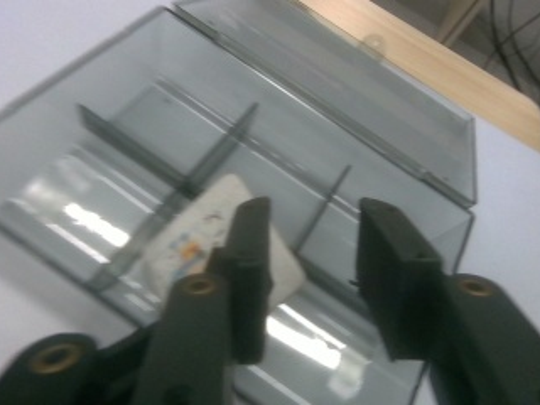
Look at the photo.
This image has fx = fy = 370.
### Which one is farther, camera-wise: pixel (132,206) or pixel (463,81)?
Pixel (463,81)

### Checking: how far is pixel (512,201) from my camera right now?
24.4 centimetres

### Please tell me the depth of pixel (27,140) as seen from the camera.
15.1 centimetres

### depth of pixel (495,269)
21.8 centimetres

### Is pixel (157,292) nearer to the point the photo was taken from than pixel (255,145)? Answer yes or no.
Yes

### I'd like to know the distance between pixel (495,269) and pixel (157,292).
19.5 centimetres

